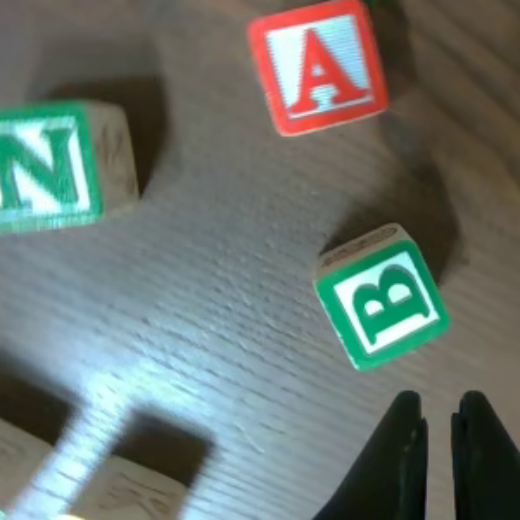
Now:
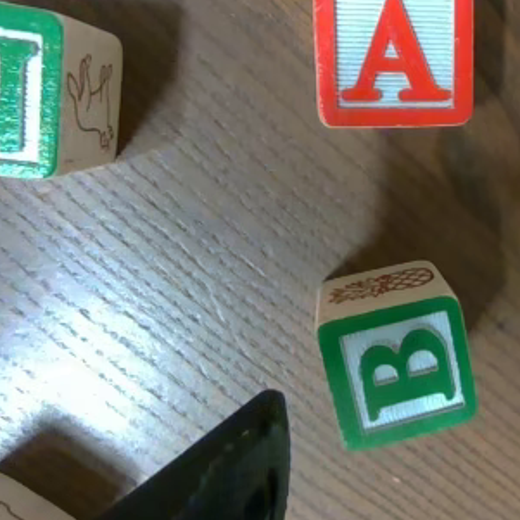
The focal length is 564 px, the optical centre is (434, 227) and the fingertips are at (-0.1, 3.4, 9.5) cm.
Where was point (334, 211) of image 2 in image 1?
[313, 201]
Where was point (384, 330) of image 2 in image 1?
[364, 275]
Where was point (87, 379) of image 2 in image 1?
[158, 371]
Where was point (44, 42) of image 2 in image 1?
[75, 126]
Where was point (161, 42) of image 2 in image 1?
[152, 104]
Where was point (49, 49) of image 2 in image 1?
[80, 130]
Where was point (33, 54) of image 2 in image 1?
[70, 136]
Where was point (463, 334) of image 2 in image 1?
[424, 267]
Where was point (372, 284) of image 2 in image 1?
[352, 247]
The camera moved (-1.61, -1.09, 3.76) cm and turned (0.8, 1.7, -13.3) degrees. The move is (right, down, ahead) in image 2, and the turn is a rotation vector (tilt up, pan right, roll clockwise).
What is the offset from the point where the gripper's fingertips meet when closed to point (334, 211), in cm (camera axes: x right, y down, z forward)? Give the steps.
Same point in image 1: (313, 201)
Lens distortion: small
Without the rotation = (313, 201) rotated by (-0.8, -1.7, 13.3) degrees = (304, 179)
Parallax in y = 179 - 211 = -32 px
Pixels from centre = 179 - 227 = -48 px
Depth = (focal length * move down - pixels from centre * move ahead) / parallax = (564 * (-1.09) - (-48) * 3.76) / (-32) = (-614.76 - (-180.48)) / (-32) = -434.28 / (-32) = 13.6 cm
Right of the camera = (x - centre x) * depth / focal length = (334 - 434) * 13.6 / 564 = -2.4 cm
Down from the camera = (y - centre y) * depth / focal length = (211 - 227) * 13.6 / 564 = -0.4 cm
From the fingertips = (right, down, depth) - fingertips = (-2.4, -0.4, 13.6) - (-0.1, 3.4, 9.5) = (-2.3, -3.8, 4.1) cm
Between the fingers? no
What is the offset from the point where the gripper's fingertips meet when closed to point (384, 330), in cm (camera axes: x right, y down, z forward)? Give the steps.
Same point in image 1: (364, 275)
Lens distortion: small
Without the rotation = (364, 275) rotated by (-0.8, -1.7, 13.3) degrees = (337, 264)
Parallax in y = 264 - 330 = -66 px
Pixels from centre = 264 - 227 = 37 px
Depth = (focal length * move down - pixels from centre * move ahead) / parallax = (564 * (-1.09) - 37 * 3.76) / (-66) = (-614.76 - 139.12) / (-66) = -753.88 / (-66) = 11.4 cm
Right of the camera = (x - centre x) * depth / focal length = (384 - 434) * 11.4 / 564 = -1.0 cm
Down from the camera = (y - centre y) * depth / focal length = (330 - 227) * 11.4 / 564 = 2.1 cm
From the fingertips = (right, down, depth) - fingertips = (-1.0, 2.1, 11.4) - (-0.1, 3.4, 9.5) = (-0.9, -1.3, 1.9) cm
Between the fingers? no
